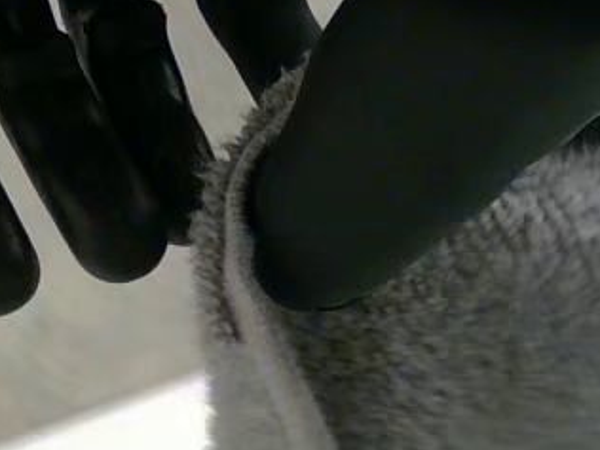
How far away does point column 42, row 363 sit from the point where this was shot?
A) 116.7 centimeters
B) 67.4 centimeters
B) 67.4 centimeters
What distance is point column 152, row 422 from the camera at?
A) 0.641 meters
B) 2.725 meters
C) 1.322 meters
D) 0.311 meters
A) 0.641 meters
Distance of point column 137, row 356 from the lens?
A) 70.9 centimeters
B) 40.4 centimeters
A) 70.9 centimeters
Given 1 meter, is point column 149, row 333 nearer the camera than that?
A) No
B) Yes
B) Yes
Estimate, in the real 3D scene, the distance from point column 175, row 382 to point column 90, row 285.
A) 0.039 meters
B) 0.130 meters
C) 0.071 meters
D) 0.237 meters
B) 0.130 meters
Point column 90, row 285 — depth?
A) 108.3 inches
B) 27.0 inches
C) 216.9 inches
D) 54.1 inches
B) 27.0 inches
